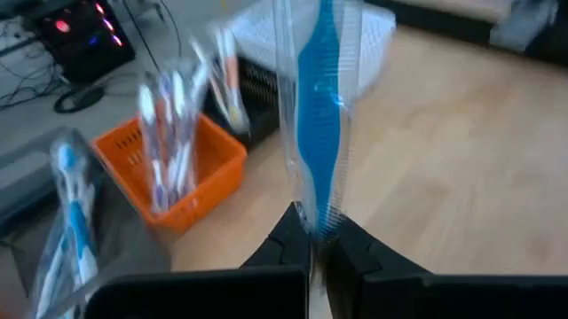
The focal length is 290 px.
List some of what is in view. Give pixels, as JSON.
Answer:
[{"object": "clear wrapper", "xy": [320, 115]}]

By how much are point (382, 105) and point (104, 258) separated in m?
0.38

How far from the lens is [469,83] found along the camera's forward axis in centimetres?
40.2

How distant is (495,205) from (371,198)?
0.12m

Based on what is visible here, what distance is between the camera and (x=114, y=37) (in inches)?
83.23

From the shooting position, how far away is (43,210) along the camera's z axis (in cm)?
33.0

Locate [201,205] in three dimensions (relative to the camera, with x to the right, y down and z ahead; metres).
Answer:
(-0.086, 0.044, 0.292)

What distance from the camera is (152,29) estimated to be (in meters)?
2.50

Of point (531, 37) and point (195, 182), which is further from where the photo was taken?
point (531, 37)

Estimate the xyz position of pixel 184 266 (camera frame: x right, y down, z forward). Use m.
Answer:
(-0.099, 0.101, 0.277)

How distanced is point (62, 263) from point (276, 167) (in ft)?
0.74

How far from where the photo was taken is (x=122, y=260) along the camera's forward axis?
20.8 centimetres

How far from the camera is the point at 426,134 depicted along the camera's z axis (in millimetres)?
352

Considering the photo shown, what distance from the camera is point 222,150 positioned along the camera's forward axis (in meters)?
0.32

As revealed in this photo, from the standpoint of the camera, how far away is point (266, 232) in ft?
0.96

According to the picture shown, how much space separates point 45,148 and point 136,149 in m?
0.09

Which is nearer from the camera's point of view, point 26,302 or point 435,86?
point 26,302

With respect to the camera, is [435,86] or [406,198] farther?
[435,86]
